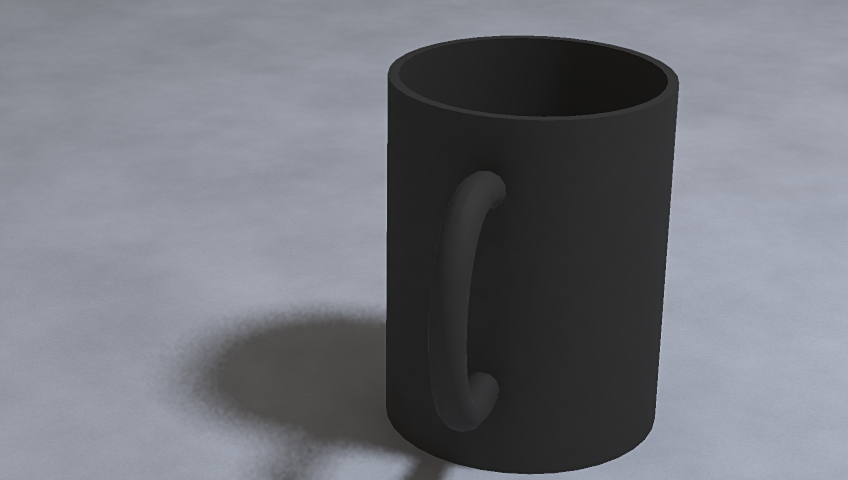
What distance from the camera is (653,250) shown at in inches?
18.84

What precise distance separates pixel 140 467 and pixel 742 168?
332mm

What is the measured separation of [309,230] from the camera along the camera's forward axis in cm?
65.1

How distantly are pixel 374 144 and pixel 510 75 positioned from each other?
0.227 m

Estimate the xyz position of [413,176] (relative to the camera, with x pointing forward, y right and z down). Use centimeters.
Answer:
(46.9, -0.3, -1.7)

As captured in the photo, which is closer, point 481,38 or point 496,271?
point 496,271

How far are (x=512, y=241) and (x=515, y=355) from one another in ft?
0.110

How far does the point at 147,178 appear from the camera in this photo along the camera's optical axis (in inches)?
27.60

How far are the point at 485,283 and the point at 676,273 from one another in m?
0.170

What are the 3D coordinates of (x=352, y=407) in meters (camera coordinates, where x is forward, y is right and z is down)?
(0.520, -0.022, 0.051)

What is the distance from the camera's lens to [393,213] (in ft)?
1.591

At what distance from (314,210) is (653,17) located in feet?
1.119

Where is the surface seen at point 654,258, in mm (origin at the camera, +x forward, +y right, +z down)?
(480, 64, 5)

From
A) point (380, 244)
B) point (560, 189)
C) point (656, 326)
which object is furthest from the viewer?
point (380, 244)

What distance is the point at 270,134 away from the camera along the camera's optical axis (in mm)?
754

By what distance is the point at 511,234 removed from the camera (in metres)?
0.458

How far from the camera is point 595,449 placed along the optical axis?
0.487 m

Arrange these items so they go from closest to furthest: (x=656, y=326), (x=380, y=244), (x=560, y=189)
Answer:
(x=560, y=189), (x=656, y=326), (x=380, y=244)

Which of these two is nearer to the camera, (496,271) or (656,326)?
(496,271)

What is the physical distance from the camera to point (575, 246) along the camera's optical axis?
18.11 inches

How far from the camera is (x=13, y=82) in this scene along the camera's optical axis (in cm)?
81.9

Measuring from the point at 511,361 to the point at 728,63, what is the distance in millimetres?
432

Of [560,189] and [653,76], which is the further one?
[653,76]
